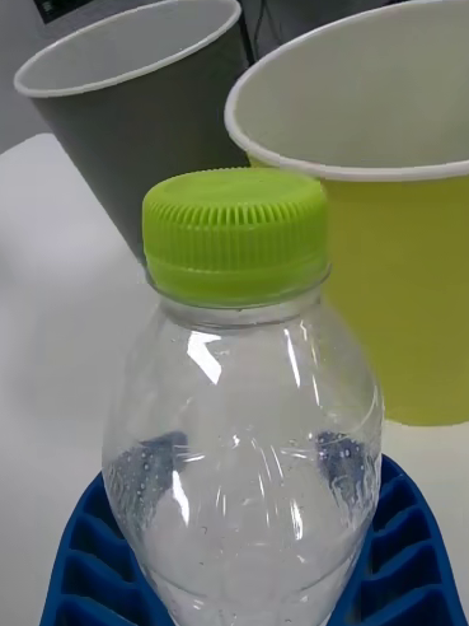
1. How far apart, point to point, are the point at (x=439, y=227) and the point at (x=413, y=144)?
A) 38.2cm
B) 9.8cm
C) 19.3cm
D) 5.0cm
C)
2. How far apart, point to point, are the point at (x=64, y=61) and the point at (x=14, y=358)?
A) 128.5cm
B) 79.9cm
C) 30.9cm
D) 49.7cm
C)
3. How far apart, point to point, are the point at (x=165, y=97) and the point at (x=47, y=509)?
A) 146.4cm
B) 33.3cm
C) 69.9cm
B)
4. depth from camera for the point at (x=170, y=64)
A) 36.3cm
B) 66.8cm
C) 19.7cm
A)
